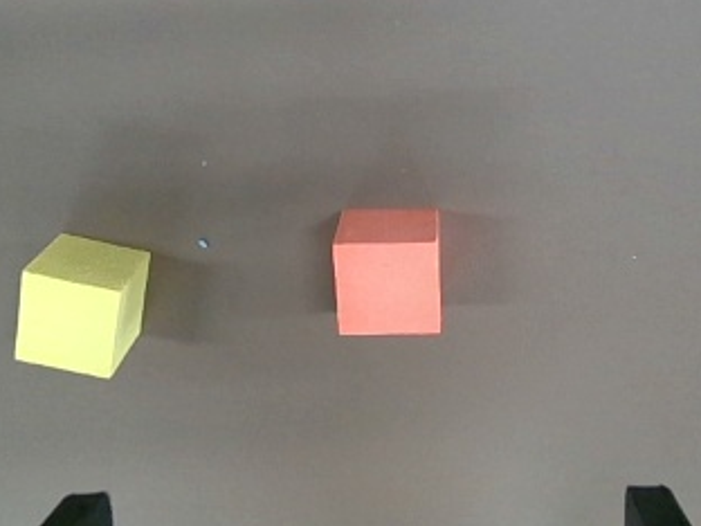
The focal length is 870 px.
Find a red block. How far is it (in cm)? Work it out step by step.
Position in the image: (385, 250)
Edge pixels: (387, 210), (387, 333)
Apparent size = 333 - 210 = 123 px
Physical size: about 7.8 cm
Distance = focal length * physical size / apparent size = 870 * 7.8 / 123 = 55.2 cm
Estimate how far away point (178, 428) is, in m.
0.620
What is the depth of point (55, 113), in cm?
54.4
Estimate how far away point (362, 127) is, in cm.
54.5
